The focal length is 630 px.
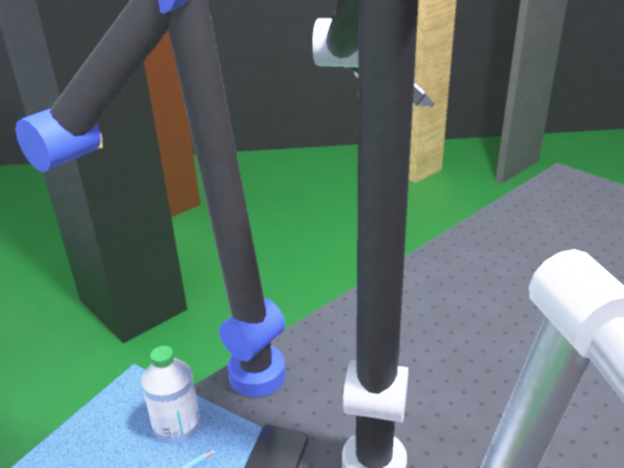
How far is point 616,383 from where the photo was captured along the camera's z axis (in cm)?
44.8

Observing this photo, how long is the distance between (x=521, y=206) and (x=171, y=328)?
52.19 inches

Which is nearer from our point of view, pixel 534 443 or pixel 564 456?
pixel 534 443

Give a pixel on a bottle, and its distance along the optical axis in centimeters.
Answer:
(171, 397), 86.8 centimeters

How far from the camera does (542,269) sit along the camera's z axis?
1.608 ft

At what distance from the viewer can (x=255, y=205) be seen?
2.980 m

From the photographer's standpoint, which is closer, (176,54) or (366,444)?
(176,54)

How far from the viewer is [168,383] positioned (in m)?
0.866

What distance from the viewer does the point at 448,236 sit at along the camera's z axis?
4.466 feet

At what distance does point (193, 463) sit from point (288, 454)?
13.1cm

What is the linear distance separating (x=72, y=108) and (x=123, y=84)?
0.221ft

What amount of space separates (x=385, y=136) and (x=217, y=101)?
0.286 metres

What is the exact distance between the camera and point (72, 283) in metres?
2.502

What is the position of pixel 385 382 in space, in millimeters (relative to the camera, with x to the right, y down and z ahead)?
(87, 175, 748)

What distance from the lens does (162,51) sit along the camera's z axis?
2.555m

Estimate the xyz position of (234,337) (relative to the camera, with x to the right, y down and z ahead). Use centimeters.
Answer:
(-11.5, 15.4, 94.3)

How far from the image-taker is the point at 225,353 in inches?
84.10

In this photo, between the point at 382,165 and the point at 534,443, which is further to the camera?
the point at 382,165
